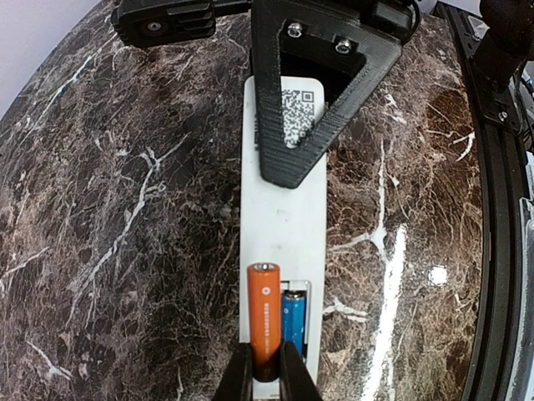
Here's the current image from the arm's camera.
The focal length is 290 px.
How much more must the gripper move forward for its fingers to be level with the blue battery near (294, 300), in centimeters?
Approximately 2.5 cm.

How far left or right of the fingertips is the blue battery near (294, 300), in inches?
Roughly 0.5 in to the right.

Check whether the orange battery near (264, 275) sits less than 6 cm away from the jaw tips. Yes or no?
yes

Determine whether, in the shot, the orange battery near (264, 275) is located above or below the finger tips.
The orange battery near (264, 275) appears above the finger tips in the shot.

